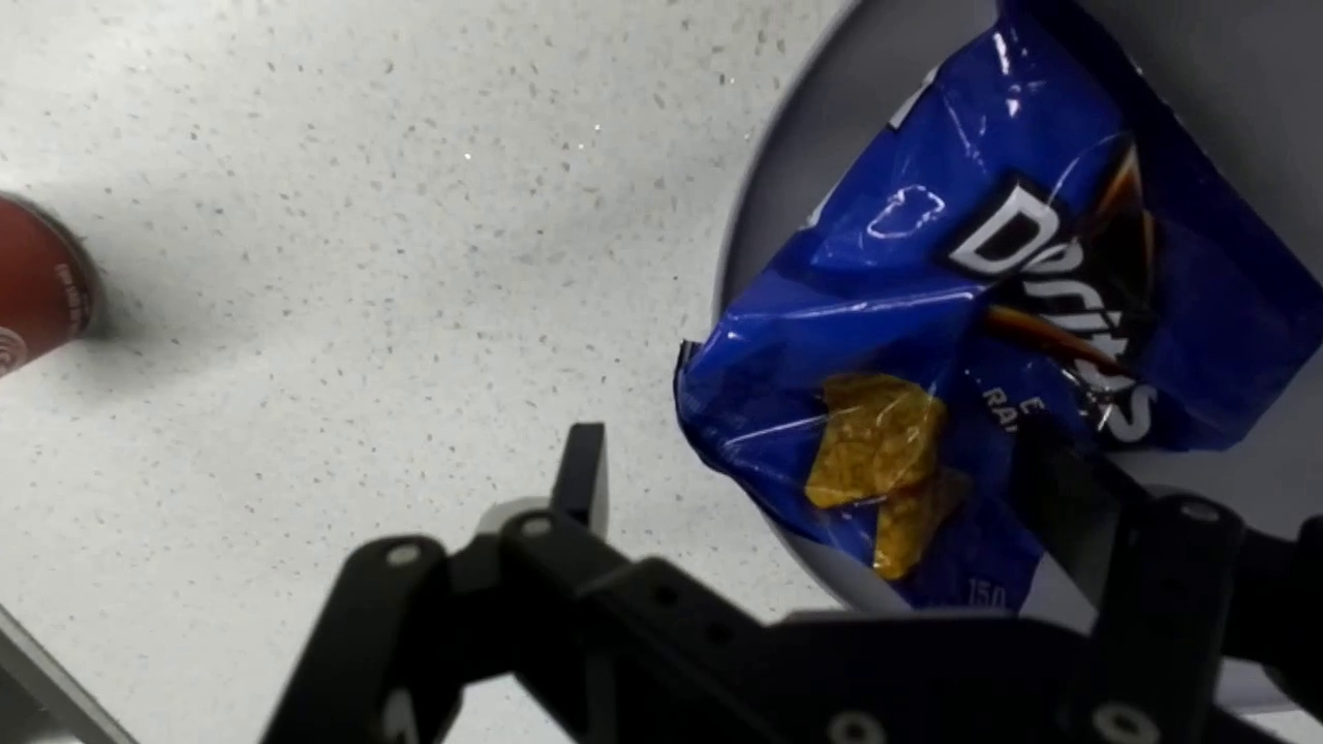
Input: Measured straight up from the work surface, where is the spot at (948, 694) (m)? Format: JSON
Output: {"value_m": 0.150}
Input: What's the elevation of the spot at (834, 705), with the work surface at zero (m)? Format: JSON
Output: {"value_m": 0.158}
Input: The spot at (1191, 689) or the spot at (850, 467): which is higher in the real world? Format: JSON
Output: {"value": "spot at (1191, 689)"}
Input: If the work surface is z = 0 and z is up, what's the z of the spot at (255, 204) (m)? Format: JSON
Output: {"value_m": 0.000}
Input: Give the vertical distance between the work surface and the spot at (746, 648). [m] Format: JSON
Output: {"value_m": 0.151}
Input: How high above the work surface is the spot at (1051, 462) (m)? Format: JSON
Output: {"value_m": 0.082}
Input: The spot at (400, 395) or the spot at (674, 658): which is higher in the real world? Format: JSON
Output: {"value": "spot at (674, 658)"}
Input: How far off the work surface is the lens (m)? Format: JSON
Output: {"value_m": 0.207}
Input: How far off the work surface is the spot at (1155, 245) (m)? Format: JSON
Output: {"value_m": 0.046}
